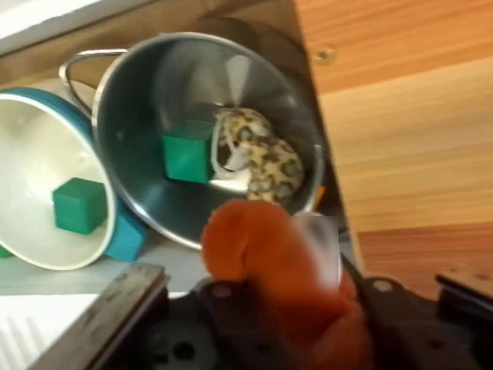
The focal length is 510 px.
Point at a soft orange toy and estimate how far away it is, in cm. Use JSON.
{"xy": [255, 251], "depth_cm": 13.6}
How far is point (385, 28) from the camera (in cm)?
18.3
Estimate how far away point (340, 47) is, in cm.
19.1
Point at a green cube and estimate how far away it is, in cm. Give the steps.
Position in the image: (79, 196)
Endpoints: (80, 178), (80, 233)
Size in the image = 233 - 178 = 55 px
Actual size ~ 4.1 cm
Distance = focal length * actual size / size in the image = 510 * 4.1 / 55 = 38.0 cm
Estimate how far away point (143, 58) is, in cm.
27.1
